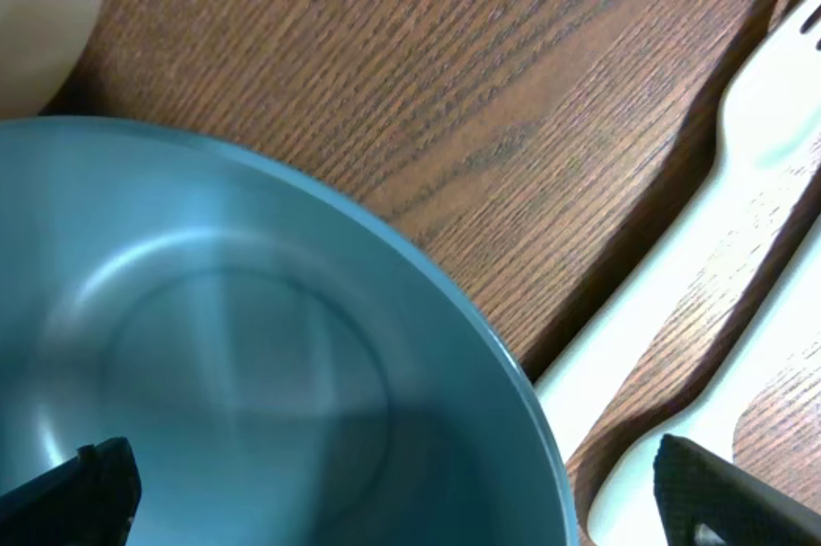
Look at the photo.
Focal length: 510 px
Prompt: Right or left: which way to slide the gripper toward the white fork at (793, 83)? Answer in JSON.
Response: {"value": "right"}

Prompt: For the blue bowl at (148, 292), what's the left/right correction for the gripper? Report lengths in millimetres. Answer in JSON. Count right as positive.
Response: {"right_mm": -70}

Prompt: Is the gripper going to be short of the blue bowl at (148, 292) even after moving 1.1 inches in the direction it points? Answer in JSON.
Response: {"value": true}

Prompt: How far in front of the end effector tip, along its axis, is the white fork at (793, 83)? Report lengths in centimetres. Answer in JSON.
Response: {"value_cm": 5.9}

